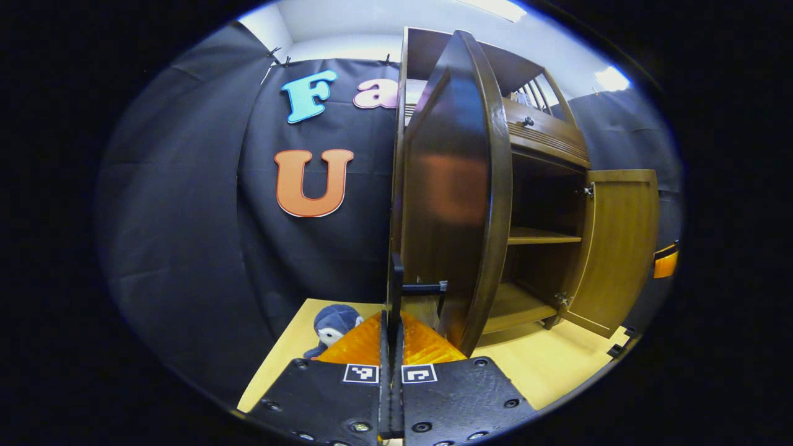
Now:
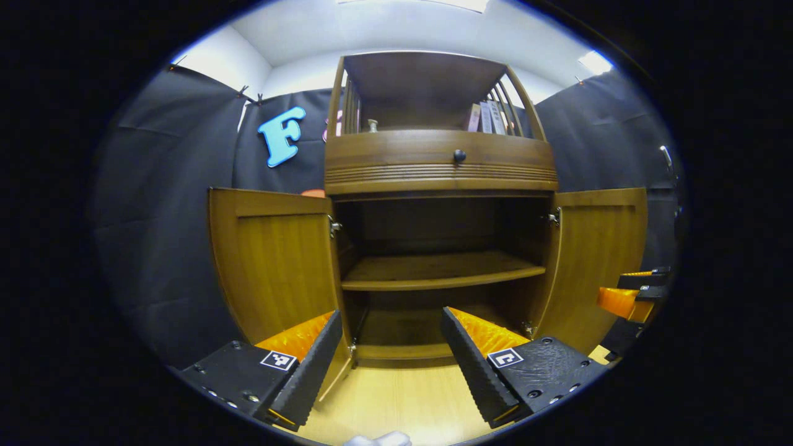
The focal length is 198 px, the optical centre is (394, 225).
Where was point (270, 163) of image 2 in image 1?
[290, 120]
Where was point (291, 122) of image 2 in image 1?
[321, 83]
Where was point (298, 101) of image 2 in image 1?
[330, 66]
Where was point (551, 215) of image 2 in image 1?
[586, 189]
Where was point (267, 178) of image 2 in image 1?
[285, 133]
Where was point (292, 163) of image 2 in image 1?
[315, 121]
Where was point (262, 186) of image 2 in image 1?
[278, 140]
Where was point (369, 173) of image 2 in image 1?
hidden
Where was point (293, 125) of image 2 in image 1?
[323, 86]
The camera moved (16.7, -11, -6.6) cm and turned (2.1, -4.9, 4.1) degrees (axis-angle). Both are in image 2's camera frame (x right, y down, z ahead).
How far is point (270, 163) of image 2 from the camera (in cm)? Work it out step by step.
Same point in image 1: (290, 120)
Lens distortion: too large to triangulate
Depth ≈ 71.6 cm
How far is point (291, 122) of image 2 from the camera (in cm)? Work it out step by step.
Same point in image 1: (321, 83)
Lens distortion: too large to triangulate
Depth ≈ 72.6 cm
